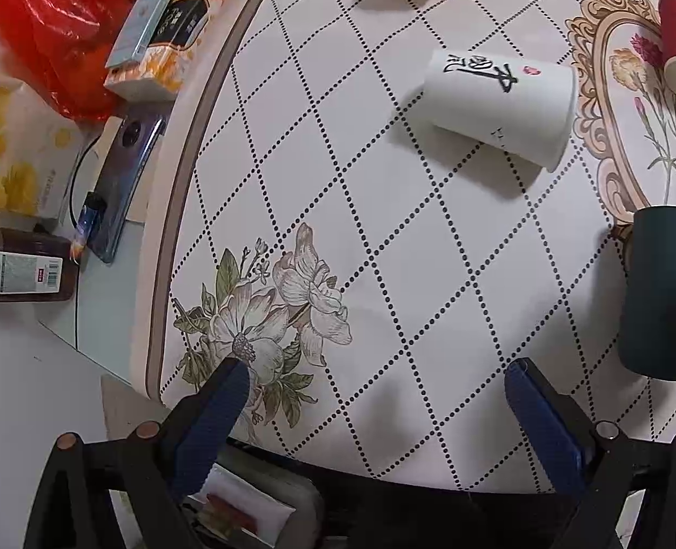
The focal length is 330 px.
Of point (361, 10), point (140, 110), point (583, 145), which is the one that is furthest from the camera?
point (140, 110)

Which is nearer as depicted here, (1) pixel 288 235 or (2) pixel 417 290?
(2) pixel 417 290

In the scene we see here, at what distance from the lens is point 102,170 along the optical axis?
0.922 ft

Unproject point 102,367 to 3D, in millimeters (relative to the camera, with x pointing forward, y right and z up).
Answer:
(291, -264, -103)

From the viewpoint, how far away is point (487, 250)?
19.7 centimetres

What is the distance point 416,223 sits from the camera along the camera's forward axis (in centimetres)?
20.8

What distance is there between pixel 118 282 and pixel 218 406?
264 mm

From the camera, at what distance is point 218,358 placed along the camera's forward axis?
0.796 ft

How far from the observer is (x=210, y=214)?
0.247m

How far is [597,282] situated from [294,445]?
9.73 inches

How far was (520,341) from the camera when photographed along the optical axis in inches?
7.46

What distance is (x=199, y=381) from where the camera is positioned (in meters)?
0.246

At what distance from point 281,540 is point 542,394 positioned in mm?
695

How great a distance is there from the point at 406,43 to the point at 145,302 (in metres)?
0.310

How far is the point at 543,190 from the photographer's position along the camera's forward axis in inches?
7.36

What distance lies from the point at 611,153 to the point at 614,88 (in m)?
0.067

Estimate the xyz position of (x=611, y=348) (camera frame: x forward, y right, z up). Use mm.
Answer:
(171, 190, -55)

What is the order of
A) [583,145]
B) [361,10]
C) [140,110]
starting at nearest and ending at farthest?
[583,145] < [361,10] < [140,110]

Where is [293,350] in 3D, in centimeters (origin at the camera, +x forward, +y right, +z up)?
(22.7, -3.2, -5.3)

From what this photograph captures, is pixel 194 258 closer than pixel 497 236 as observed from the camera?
No

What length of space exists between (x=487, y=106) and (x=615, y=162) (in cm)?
12.6

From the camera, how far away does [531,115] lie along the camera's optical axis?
0.137 metres

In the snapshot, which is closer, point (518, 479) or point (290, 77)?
point (518, 479)
